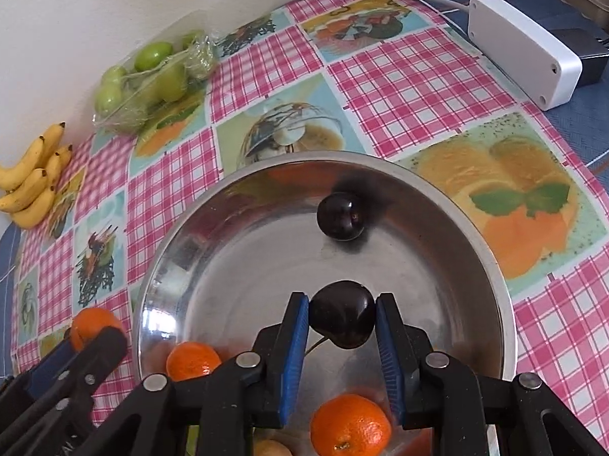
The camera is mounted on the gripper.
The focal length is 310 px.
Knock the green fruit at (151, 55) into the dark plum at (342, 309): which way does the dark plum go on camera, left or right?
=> right
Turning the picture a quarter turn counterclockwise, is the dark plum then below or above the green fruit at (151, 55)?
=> above
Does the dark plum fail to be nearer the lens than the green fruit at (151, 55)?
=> no
